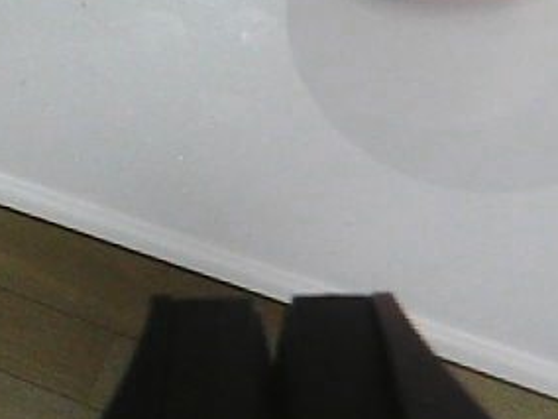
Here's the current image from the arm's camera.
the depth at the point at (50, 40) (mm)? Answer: ~338 millimeters.
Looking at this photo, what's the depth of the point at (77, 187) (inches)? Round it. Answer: ~13 inches.
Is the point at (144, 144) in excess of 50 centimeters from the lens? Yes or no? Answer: No.
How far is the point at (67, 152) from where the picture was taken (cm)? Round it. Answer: ~32 centimeters.
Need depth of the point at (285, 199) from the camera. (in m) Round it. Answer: ~0.32 meters.
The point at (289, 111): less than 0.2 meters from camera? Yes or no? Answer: No.
